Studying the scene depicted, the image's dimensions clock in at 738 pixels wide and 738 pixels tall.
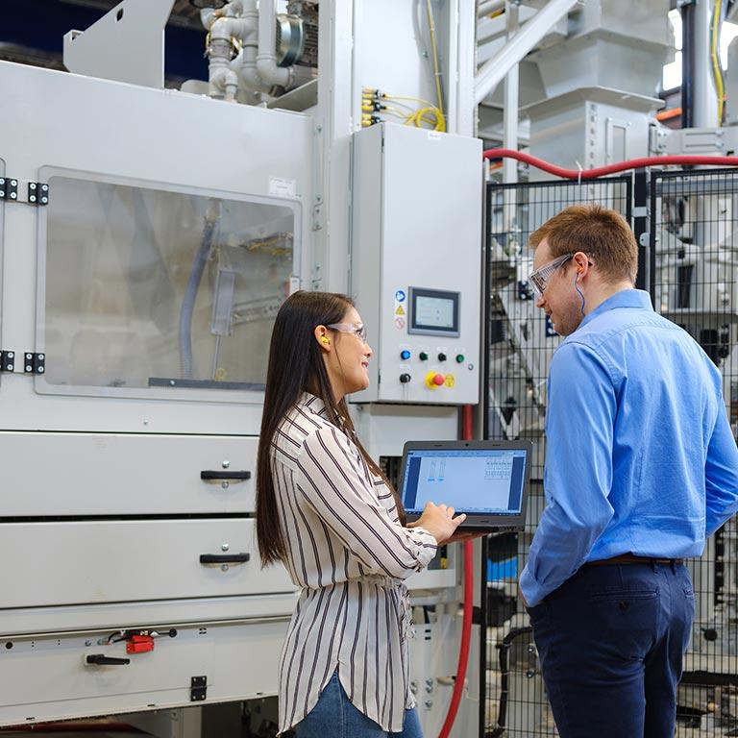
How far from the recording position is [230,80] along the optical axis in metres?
3.49

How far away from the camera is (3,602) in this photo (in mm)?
2746

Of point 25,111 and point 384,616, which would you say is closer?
point 384,616

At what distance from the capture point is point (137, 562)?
2.93 m

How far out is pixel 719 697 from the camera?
3.62 m

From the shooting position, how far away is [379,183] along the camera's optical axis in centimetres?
321

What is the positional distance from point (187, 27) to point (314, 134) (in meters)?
2.75

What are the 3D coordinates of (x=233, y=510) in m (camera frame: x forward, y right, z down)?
(3.09, -0.40, 0.42)

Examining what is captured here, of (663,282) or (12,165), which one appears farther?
(663,282)

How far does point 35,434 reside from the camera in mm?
2812

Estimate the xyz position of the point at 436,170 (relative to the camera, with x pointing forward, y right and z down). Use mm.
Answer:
(3316, 215, -630)

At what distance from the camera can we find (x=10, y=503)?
277 cm

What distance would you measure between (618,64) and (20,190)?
8.03 feet

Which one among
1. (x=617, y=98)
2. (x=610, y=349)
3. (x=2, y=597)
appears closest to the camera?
(x=610, y=349)

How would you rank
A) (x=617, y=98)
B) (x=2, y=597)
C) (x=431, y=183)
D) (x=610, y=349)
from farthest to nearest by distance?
(x=617, y=98) > (x=431, y=183) > (x=2, y=597) > (x=610, y=349)

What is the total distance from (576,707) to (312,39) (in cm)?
244

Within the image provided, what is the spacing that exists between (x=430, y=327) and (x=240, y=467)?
0.73 metres

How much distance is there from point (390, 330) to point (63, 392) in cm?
98

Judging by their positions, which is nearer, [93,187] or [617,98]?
[93,187]

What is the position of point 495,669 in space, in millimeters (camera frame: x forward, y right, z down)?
(3602, 436, 1036)

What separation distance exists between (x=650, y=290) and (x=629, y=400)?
1.51 m

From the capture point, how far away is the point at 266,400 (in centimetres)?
201

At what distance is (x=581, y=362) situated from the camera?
73.6 inches
